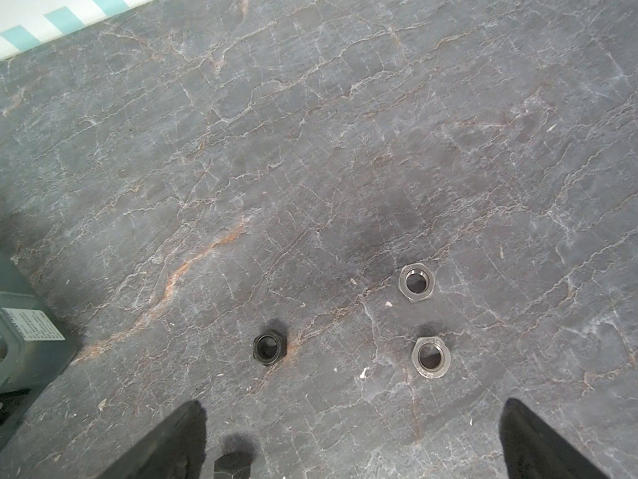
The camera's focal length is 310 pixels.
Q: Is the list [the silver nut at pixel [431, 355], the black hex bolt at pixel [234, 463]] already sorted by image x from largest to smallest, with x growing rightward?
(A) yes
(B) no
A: (A) yes
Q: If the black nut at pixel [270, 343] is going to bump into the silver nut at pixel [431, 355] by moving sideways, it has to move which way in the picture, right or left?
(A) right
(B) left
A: (A) right
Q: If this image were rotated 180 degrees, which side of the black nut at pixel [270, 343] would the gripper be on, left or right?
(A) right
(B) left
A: (B) left
